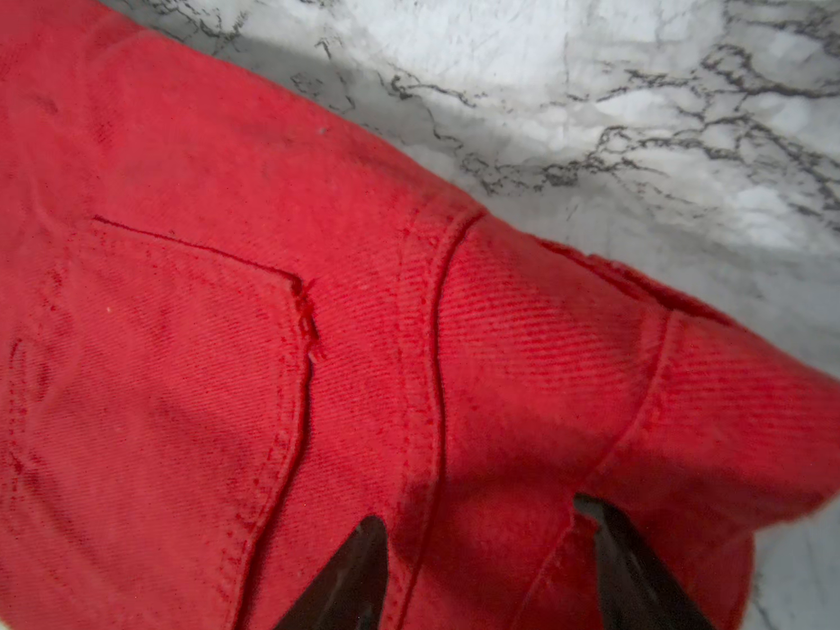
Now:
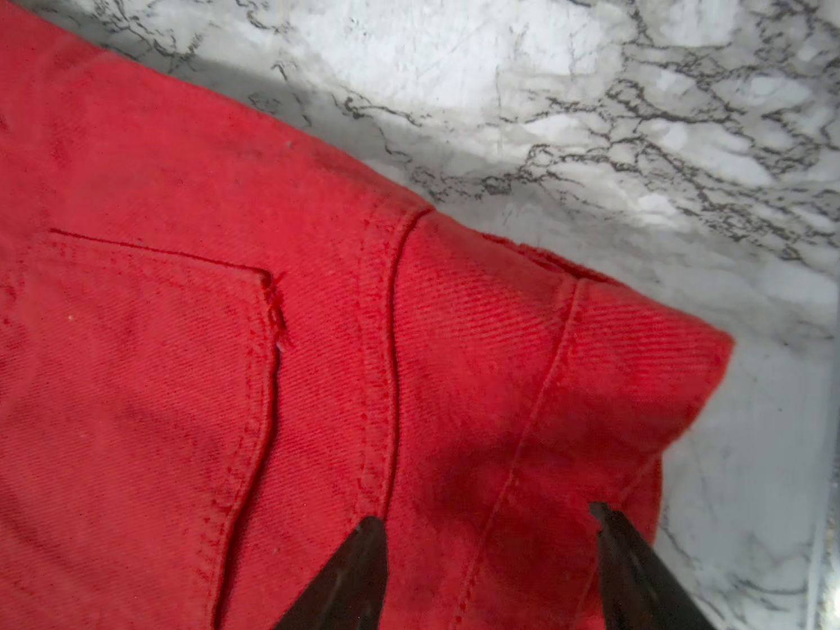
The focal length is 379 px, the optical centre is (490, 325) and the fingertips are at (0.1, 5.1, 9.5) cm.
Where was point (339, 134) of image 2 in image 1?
[384, 117]
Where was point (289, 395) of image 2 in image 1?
[322, 409]
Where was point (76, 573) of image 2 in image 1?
[105, 570]
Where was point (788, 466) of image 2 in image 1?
out of view
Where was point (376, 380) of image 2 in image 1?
[419, 405]
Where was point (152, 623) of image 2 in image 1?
out of view
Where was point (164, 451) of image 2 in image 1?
[193, 455]
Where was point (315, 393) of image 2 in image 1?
[350, 410]
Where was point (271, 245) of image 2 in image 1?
[300, 248]
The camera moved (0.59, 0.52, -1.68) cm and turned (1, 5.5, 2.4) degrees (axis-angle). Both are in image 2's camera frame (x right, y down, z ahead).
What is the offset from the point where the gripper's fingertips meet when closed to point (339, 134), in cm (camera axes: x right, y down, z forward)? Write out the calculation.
Match in image 1: (384, 117)
Lens distortion: small
With the camera's turn undone = (384, 117) rotated by (-1, -5.5, -2.4) degrees = (336, 124)
Parallax in y = 124 − 134 = -10 px
Pixels from centre = 124 − 325 = -201 px
Depth = (focal length × move down − pixels from centre × move ahead) / parallax = (379 × 0.52 − (-201) × (-1.68)) / (-10) = (197.08 − 337.68) / (-10) = -140.6 / (-10) = 14.1 cm
Right of the camera ≈ -5.6 cm
Down from the camera ≈ -6.6 cm
From the fingertips = (right, down, depth) − fingertips = (-5.6, -6.6, 14.1) − (0.1, 5.1, 9.5) = (-5.7, -11.7, 4.6) cm
Between the fingers? no
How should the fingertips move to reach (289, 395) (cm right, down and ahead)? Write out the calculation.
Match in image 1: (322, 409)
Lens distortion: small
With the camera's turn undone = (322, 409) rotated by (-1, -5.5, -2.4) degrees = (280, 428)
Parallax in y = 428 − 395 = 33 px
Pixels from centre = 428 − 325 = 103 px
Depth = (focal length × move down − pixels from centre × move ahead) / parallax = (379 × 0.52 − 103 × (-1.68)) / 33 = (197.08 − (-173.04)) / 33 = 370.12 / 33 = 11.2 cm
Right of the camera ≈ -6.0 cm
Down from the camera ≈ 1.9 cm
From the fingertips = (right, down, depth) − fingertips = (-6.0, 1.9, 11.2) − (0.1, 5.1, 9.5) = (-6.1, -3.2, 1.7) cm
Between the fingers? no
